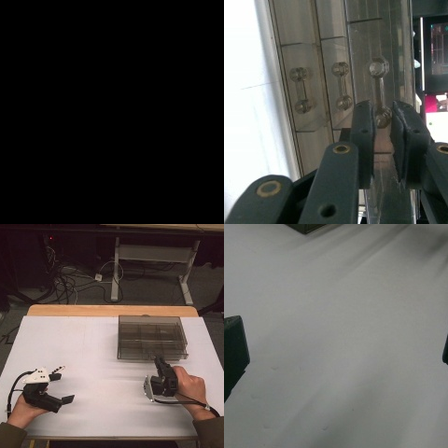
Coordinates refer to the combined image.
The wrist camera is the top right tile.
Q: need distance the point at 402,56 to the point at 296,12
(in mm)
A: 95 mm
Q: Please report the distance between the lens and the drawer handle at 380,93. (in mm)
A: 112 mm
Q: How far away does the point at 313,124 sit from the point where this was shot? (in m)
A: 0.173 m
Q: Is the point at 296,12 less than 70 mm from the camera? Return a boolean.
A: false
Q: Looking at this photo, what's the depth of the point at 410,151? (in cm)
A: 7.5 cm
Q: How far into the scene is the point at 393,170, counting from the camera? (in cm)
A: 11.6 cm
